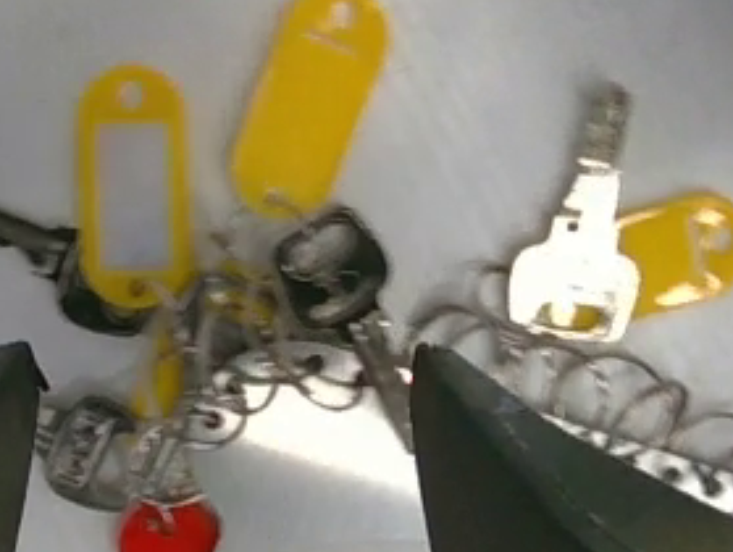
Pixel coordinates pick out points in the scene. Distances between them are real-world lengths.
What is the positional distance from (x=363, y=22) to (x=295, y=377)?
0.238 ft

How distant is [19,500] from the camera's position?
0.133 meters

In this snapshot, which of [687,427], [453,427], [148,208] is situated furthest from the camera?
[687,427]

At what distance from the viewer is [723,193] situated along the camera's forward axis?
0.715 ft

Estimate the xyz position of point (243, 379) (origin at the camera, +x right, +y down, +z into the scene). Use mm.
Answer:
(-26, 21, 212)

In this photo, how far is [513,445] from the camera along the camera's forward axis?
0.107m

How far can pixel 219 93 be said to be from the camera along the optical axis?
0.201m

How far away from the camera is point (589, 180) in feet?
0.699

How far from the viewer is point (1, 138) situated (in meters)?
0.198

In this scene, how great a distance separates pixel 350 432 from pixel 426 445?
3.15 inches

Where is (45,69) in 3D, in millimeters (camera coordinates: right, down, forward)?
(-63, -41, 196)

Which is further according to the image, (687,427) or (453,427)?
(687,427)

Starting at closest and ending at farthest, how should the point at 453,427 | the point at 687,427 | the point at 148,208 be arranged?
the point at 453,427 < the point at 148,208 < the point at 687,427

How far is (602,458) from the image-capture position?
105 millimetres

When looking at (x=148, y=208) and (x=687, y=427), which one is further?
(x=687, y=427)

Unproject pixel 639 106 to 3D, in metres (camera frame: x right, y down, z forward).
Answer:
(0.054, -0.034, 0.212)

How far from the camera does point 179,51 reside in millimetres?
199

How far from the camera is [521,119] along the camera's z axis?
0.210m

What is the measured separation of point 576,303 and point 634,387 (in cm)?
2.3

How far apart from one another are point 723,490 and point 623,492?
14.8cm

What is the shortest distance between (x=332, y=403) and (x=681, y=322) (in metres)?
0.074

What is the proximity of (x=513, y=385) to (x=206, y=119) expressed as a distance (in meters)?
0.084
